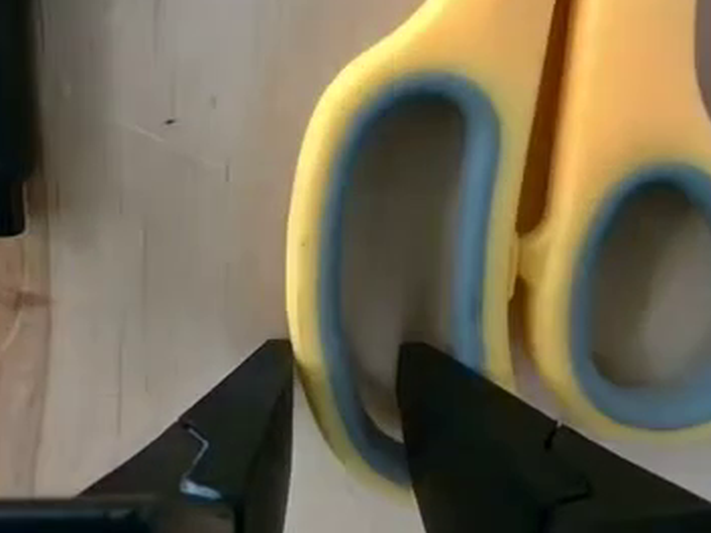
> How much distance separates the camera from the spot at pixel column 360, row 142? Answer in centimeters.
9.2 cm
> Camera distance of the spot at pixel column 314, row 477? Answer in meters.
0.118 m
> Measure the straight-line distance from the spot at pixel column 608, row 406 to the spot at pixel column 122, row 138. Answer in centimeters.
8.7 cm
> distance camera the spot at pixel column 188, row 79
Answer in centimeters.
9.3 cm
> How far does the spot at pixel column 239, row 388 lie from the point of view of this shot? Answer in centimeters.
8.4 cm
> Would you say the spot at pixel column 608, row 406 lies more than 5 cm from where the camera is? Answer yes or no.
yes
